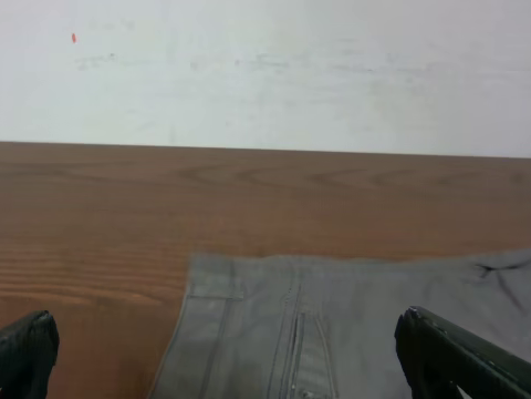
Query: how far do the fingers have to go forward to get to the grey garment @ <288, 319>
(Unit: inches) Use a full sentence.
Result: For the fingertips to be even with the grey garment @ <288, 319>, the arm must advance 6.3 in.
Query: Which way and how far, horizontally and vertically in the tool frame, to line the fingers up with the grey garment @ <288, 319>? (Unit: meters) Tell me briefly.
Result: Move 0.052 m right and 0.153 m down.
